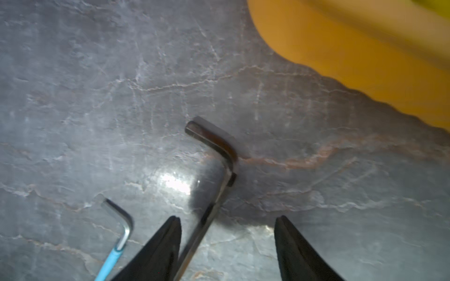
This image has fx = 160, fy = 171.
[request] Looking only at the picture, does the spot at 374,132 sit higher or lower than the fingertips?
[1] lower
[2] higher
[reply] 2
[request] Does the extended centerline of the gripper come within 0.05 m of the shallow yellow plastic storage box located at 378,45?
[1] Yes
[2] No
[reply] 2
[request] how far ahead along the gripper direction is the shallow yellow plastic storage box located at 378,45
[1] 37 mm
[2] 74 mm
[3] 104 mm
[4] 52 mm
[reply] 1
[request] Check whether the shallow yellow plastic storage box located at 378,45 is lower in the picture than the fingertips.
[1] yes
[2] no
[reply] 2
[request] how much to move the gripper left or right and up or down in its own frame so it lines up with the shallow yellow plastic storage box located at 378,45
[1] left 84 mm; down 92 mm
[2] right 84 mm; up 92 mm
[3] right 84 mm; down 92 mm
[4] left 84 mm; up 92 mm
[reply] 2
